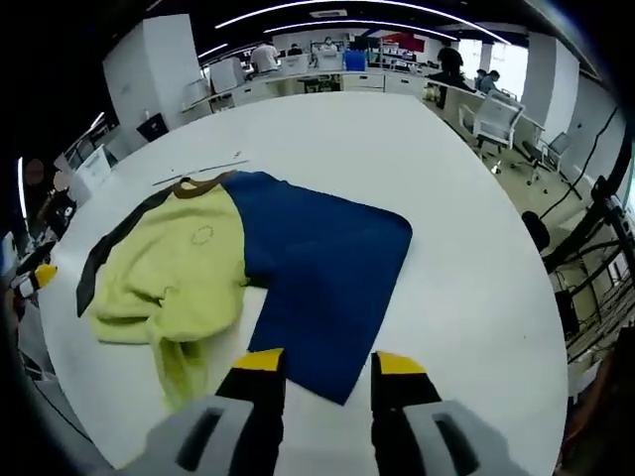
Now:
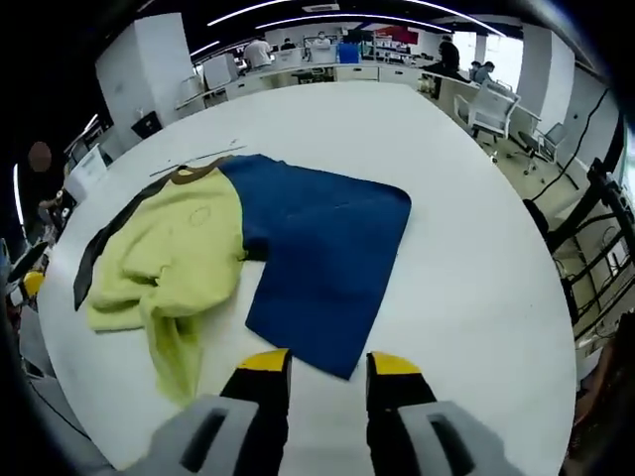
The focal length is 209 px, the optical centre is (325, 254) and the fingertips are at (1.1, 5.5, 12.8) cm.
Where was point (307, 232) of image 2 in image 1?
[308, 262]
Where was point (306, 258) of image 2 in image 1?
[306, 288]
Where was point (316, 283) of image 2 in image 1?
[315, 313]
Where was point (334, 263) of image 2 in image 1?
[334, 294]
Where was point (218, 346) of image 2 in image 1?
[223, 369]
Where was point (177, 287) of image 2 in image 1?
[181, 311]
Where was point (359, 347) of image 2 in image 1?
[356, 372]
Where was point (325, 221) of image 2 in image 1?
[326, 251]
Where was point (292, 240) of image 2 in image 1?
[293, 270]
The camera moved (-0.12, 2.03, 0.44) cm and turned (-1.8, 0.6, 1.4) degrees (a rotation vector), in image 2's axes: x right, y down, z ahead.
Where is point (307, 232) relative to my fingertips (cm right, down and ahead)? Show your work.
Same point in image 1: (308, 262)
Lens distortion: small
Without the rotation = (308, 262) rotated by (1.8, -0.6, -1.4) degrees = (306, 256)
Shift in y = 256 - 232 = 24 px
Pixels from centre = 256 - 254 = 2 px
Depth = (focal length * move down - pixels from centre * move ahead) / shift = (209 * 2.03 - 2 * 0.44) / 24 = (424.27 - 0.88) / 24 = 423.39 / 24 = 17.6 cm
Right of the camera = (x - centre x) * depth / focal length = (307 - 325) * 17.6 / 209 = -1.5 cm
Down from the camera = (y - centre y) * depth / focal length = (232 - 254) * 17.6 / 209 = -1.9 cm
Offset = (right, down, depth) - fingertips = (-1.5, -1.9, 17.6) - (1.1, 5.5, 12.8) = (-2.6, -7.4, 4.8) cm
Would closing now pinch that exact spot? no
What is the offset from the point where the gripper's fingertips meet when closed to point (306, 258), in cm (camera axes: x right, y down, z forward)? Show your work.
Same point in image 1: (306, 288)
Lens distortion: small
Without the rotation = (306, 288) rotated by (1.8, -0.6, -1.4) degrees = (305, 282)
Shift in y = 282 - 258 = 24 px
Pixels from centre = 282 - 254 = 28 px
Depth = (focal length * move down - pixels from centre * move ahead) / shift = (209 * 2.03 - 28 * 0.44) / 24 = (424.27 - 12.32) / 24 = 411.95 / 24 = 17.2 cm
Right of the camera = (x - centre x) * depth / focal length = (306 - 325) * 17.2 / 209 = -1.6 cm
Down from the camera = (y - centre y) * depth / focal length = (258 - 254) * 17.2 / 209 = 0.3 cm
Offset = (right, down, depth) - fingertips = (-1.6, 0.3, 17.2) - (1.1, 5.5, 12.8) = (-2.7, -5.2, 4.4) cm
Would closing now pinch that exact spot? no
